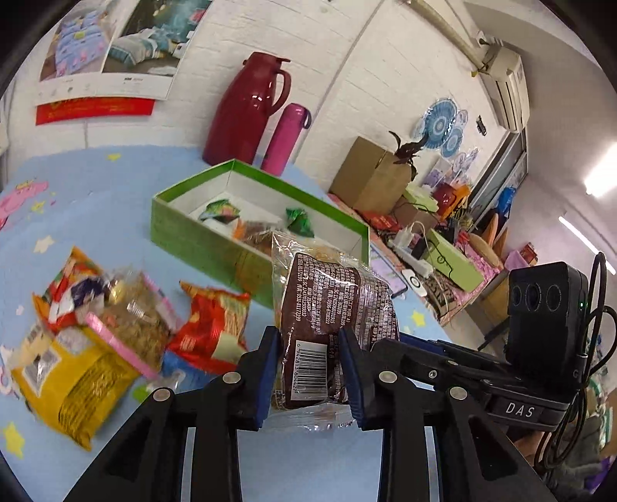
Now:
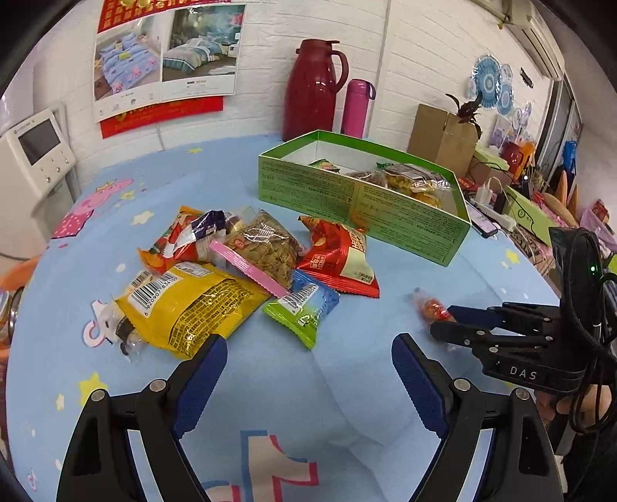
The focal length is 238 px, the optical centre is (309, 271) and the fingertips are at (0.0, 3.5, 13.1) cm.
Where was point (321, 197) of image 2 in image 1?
[209, 255]
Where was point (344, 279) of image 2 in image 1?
[215, 361]
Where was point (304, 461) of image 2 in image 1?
out of view
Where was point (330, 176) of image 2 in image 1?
[218, 236]
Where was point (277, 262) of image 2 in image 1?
[145, 346]
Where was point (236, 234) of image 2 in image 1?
[108, 310]
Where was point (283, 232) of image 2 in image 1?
[151, 313]
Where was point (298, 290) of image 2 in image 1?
[167, 375]
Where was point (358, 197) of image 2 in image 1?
[244, 263]
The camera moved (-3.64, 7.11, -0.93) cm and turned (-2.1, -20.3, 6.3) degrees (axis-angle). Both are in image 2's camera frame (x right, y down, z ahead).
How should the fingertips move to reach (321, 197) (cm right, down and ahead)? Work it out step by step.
Same point in image 1: (209, 255)
Lens distortion: small
Corrected for the turn = (209, 255) rotated by (2.1, 20.3, -6.3) degrees = (297, 254)
Parallax in y = 254 - 197 = 57 px
Pixels from centre = 254 - 271 = -17 px
Depth = (focal length * move down - pixels from centre * move ahead) / parallax = (238 * 7.11 - (-17) * (-0.93)) / 57 = (1692.18 - 15.81) / 57 = 1676.37 / 57 = 29.4 cm
Right of the camera ≈ 1.5 cm
Down from the camera ≈ -9.4 cm
From the fingertips = (right, down, depth) - fingertips = (1.5, -9.4, 29.4) - (0.0, 3.5, 13.1) = (1.5, -12.9, 16.3) cm
Is that point where the fingertips would close? no
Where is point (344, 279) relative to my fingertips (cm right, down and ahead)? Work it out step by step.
Same point in image 1: (215, 361)
Lens distortion: too large to triangulate
Depth by eye ≈ 22.0 cm
Right of the camera = (x - centre x) * depth / focal length = (344 - 309) * 22.0 / 238 = 3.2 cm
Down from the camera = (y - centre y) * depth / focal length = (279 - 271) * 22.0 / 238 = 0.7 cm
From the fingertips = (right, down, depth) - fingertips = (3.2, 0.7, 22.0) - (0.0, 3.5, 13.1) = (3.2, -2.8, 8.9) cm
Is that point where the fingertips would close? no
